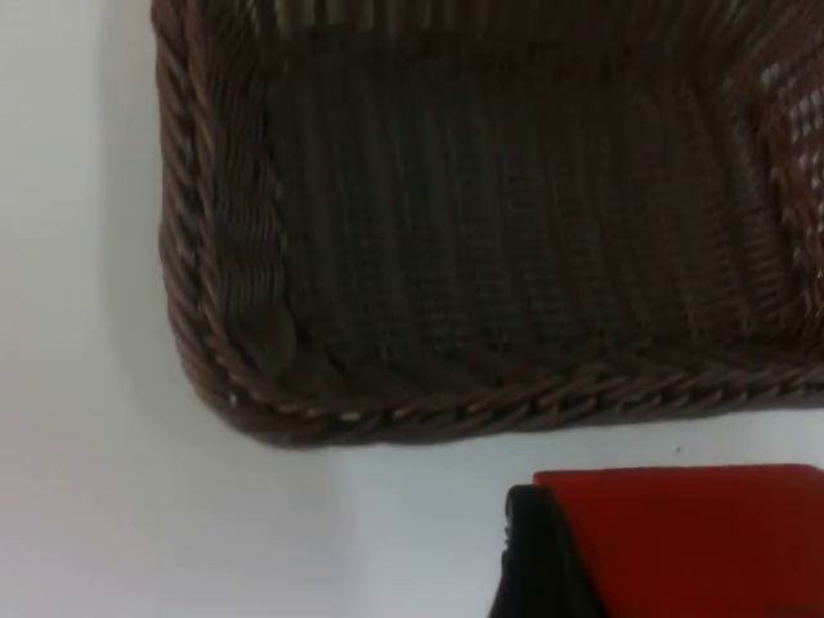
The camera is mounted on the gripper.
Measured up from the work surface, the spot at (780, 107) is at 25mm.
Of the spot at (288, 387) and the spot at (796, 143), the spot at (796, 143) is lower.
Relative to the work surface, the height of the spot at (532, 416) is 61mm.
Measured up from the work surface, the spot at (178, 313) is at 63mm.
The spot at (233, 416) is 61mm above the work surface.
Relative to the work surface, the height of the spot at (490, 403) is 63mm.
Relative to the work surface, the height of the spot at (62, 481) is 0mm.
